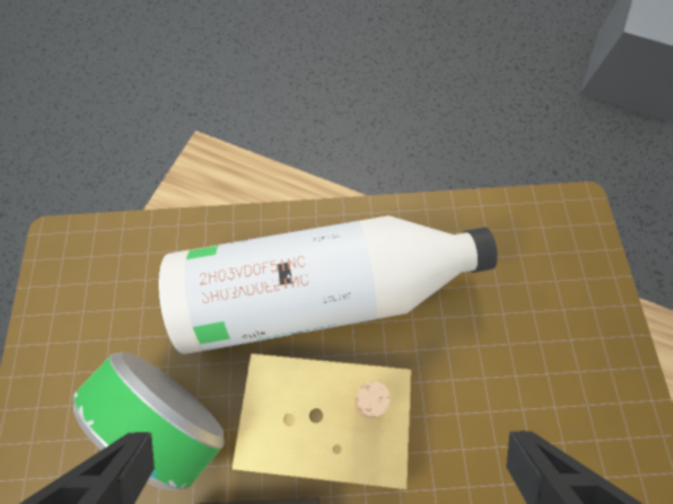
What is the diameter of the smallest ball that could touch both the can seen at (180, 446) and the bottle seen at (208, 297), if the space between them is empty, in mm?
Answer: 19
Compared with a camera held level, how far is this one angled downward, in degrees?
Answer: 69
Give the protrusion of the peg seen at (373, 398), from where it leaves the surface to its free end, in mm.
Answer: 50
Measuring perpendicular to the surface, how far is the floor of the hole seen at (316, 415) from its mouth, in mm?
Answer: 13
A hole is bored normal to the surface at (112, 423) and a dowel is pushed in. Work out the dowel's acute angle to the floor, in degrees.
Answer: 90
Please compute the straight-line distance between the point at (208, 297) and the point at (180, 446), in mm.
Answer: 82
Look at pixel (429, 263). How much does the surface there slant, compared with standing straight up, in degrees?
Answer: 55
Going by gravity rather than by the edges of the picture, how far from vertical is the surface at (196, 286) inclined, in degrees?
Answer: 86
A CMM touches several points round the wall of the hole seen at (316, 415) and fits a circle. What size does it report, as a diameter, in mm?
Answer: 9
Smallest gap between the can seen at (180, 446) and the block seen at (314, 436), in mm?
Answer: 7
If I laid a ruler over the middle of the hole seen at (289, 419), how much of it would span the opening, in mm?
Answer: 8
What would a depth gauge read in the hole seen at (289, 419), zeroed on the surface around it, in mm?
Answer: 4
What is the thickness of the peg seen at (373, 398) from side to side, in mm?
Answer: 18
